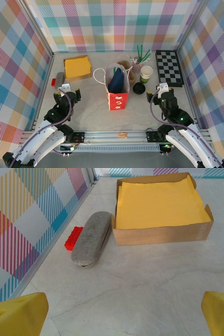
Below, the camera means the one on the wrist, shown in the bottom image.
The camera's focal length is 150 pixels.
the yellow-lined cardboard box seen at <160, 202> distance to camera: 16 in.
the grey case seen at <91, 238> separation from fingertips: 10 in.
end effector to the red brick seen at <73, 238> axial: 11 in.
